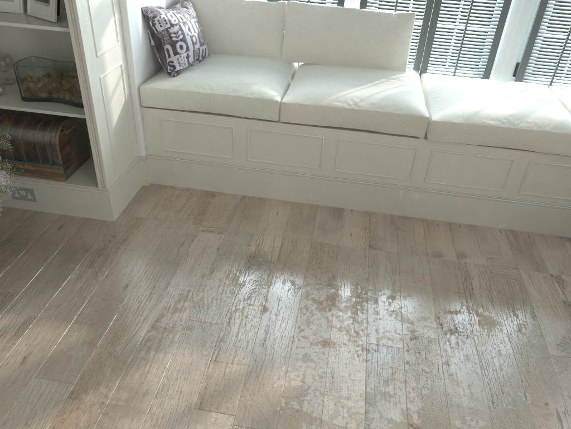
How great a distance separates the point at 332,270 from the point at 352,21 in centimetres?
152

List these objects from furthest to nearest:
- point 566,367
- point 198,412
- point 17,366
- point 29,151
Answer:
point 29,151 > point 566,367 > point 17,366 > point 198,412

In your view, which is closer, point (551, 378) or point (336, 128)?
point (551, 378)

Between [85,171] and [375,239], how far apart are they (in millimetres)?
1629

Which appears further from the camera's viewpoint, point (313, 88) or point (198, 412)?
point (313, 88)

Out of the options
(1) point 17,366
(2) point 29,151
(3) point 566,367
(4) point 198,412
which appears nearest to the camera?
(4) point 198,412

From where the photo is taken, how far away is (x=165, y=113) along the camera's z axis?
2758 mm

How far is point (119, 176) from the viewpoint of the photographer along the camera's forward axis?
2687 mm

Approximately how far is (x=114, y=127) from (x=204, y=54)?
79cm

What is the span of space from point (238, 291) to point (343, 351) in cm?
56

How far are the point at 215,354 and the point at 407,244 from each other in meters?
1.22

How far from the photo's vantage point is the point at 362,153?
2709 mm

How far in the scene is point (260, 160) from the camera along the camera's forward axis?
2.83 meters

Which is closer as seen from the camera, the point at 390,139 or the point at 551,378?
the point at 551,378

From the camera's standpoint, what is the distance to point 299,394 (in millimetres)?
1837

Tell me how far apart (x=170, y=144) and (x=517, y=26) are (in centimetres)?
219

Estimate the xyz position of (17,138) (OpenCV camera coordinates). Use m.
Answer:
(-1.37, -0.39, 2.52)

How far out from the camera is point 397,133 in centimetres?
261

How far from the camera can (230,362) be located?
6.37ft

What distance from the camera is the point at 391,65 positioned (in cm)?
301

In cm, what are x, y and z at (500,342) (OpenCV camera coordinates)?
(92, 54, 211)

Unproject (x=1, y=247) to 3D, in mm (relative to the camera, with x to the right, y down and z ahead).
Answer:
(-1406, 161, 2446)

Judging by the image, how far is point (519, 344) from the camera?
6.89 feet
